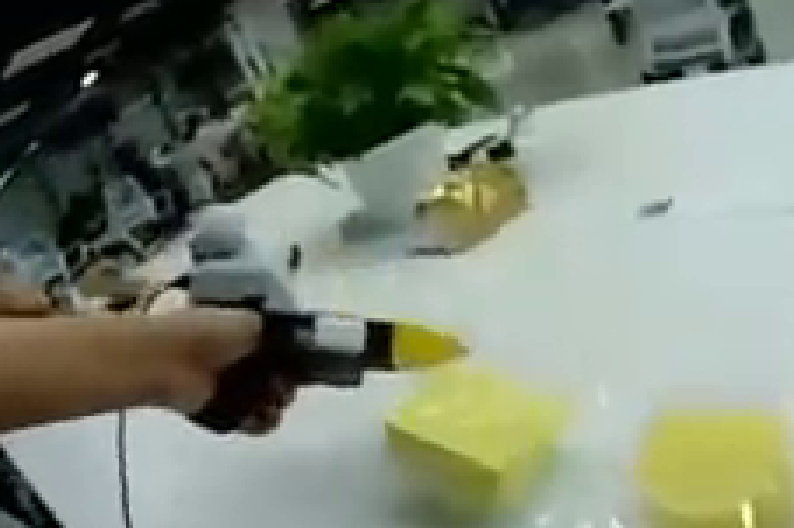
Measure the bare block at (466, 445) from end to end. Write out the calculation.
Actual span ~ 8.6 cm
Edge pixels: (429, 483), (528, 384)
Span in the image = sqrt((528 - 429)**2 + (483 - 384)**2) = 140 px
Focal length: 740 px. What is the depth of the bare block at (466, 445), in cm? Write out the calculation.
Distance from the camera = focal length * actual span / span in the image = 740 * 8.6 / 140 = 45.5 cm
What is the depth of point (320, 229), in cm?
126.6
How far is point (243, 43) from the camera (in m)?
5.07
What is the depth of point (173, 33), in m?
4.87
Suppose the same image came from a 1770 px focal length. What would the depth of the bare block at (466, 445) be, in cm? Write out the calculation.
Distance from the camera = focal length * actual span / span in the image = 1770 * 8.6 / 140 = 108.7 cm
